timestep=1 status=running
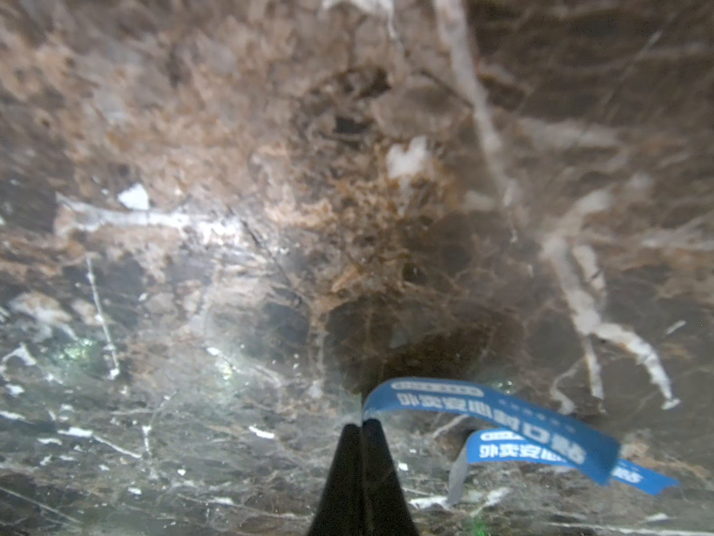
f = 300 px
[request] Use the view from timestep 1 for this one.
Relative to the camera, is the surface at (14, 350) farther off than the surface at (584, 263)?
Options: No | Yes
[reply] Yes
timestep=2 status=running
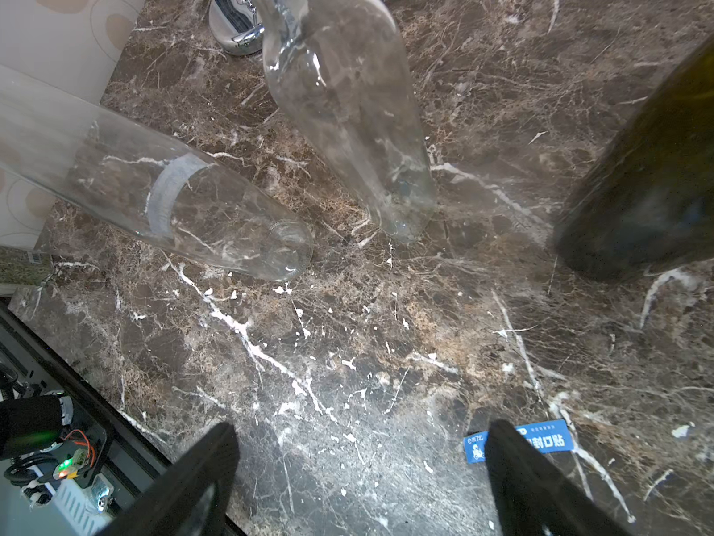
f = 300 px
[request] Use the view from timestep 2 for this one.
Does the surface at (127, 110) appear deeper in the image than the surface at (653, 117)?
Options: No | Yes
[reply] Yes
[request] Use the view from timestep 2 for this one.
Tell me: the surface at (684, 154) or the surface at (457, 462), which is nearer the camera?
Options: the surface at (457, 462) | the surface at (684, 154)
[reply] the surface at (684, 154)
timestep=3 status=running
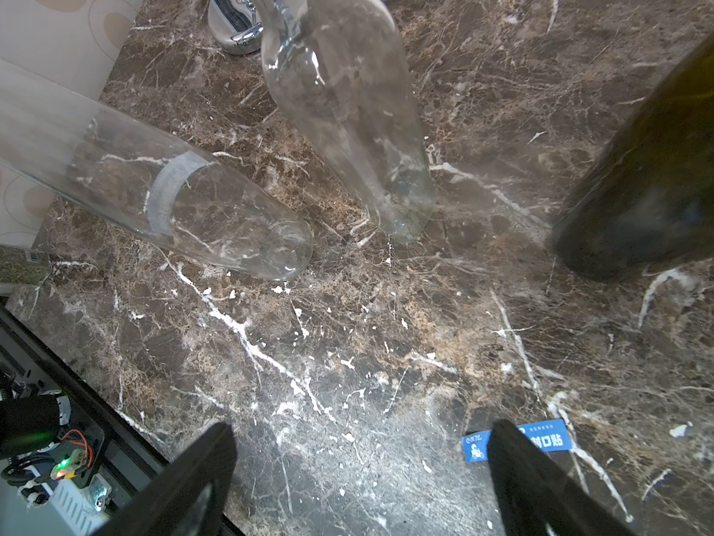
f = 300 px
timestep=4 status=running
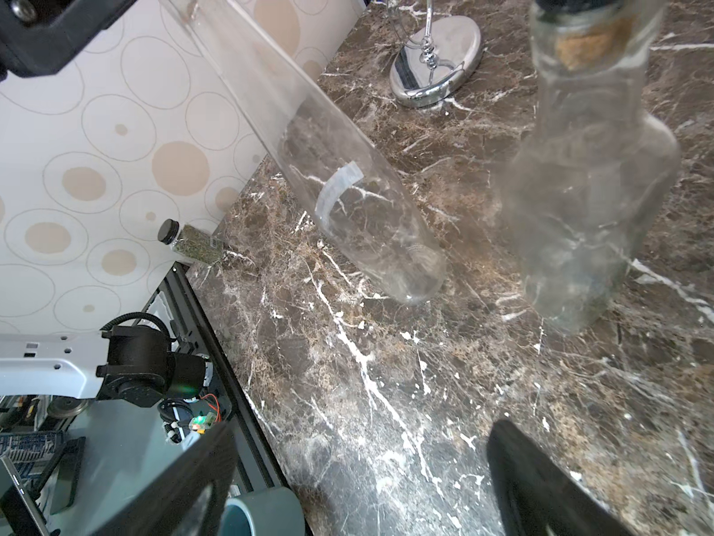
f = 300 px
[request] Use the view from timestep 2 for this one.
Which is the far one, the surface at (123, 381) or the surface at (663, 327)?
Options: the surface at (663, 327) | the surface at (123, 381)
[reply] the surface at (123, 381)
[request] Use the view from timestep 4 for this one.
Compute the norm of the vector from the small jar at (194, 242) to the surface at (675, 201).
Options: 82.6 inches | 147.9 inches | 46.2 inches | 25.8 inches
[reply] 25.8 inches
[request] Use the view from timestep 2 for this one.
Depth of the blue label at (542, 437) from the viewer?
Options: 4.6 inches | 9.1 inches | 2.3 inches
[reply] 9.1 inches
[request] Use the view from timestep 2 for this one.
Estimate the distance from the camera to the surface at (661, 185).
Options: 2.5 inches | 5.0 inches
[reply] 5.0 inches
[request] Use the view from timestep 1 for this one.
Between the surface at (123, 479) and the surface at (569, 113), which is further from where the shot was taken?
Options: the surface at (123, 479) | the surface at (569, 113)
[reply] the surface at (123, 479)
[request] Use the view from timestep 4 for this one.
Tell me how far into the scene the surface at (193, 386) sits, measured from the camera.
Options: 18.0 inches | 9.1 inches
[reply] 18.0 inches
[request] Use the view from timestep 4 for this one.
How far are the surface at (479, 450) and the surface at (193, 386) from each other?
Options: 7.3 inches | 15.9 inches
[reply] 15.9 inches
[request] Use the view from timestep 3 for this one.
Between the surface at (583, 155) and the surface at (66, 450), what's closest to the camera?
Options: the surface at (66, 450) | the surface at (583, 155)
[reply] the surface at (583, 155)
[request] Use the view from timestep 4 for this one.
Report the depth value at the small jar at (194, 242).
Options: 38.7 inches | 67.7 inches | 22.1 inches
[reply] 22.1 inches
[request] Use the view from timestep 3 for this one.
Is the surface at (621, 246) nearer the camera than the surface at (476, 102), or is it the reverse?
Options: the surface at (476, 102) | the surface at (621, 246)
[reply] the surface at (621, 246)
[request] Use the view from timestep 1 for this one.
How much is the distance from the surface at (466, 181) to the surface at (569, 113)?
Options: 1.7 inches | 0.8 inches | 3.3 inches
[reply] 0.8 inches
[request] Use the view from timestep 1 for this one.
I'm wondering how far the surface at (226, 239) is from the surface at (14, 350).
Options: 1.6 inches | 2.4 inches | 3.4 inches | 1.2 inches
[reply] 3.4 inches
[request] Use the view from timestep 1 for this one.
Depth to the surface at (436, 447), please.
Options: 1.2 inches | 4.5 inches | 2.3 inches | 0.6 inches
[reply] 4.5 inches
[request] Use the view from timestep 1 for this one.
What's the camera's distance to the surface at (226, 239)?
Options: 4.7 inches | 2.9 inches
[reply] 2.9 inches
